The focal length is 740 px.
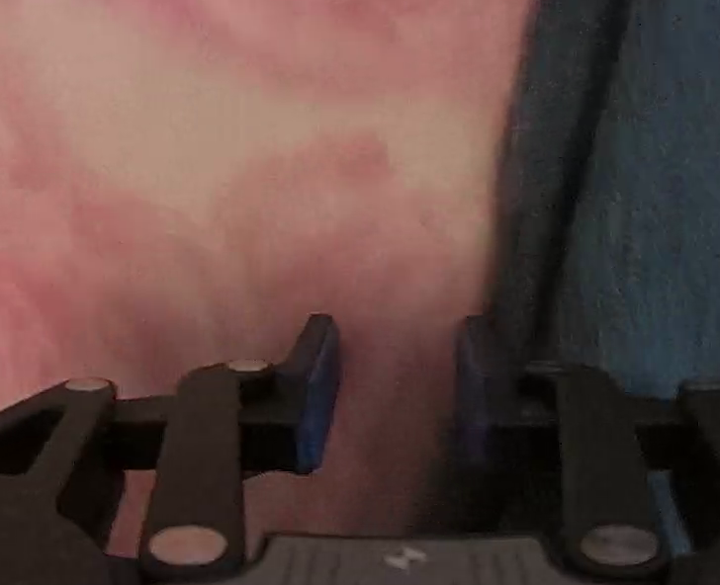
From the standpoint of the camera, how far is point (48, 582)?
0.06 meters

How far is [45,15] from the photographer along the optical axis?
14.8cm

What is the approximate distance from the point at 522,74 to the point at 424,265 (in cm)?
5.5

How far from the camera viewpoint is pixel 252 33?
15.9 centimetres

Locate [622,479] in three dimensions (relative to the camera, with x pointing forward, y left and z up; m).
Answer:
(0.076, -0.028, -0.021)

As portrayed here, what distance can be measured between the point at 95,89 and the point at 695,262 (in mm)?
145

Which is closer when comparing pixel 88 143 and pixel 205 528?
pixel 205 528

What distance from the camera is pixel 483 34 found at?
0.564 ft

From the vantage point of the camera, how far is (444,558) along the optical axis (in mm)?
66

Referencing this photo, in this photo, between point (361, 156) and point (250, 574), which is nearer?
point (250, 574)

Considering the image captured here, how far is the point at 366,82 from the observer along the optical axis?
165 millimetres

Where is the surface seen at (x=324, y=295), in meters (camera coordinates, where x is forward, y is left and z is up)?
(0.165, 0.008, -0.001)

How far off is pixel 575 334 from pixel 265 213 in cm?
7.4

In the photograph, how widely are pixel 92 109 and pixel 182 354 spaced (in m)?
0.06

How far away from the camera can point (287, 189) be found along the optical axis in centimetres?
16.2

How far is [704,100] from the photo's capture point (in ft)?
0.56

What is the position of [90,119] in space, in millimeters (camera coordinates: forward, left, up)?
(152, 60, 37)

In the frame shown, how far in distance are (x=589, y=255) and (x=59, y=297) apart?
0.394ft

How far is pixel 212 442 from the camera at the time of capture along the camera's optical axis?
8.7 centimetres

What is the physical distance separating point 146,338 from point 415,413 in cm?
6.3
